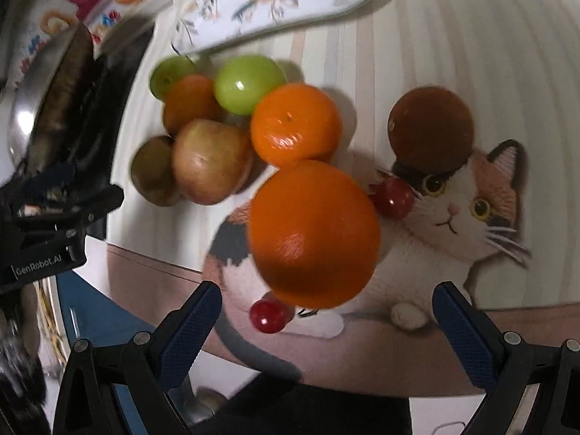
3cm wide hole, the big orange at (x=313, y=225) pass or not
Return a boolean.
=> false
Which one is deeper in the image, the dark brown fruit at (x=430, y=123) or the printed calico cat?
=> the printed calico cat
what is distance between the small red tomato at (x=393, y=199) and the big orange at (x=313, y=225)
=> 6.0cm
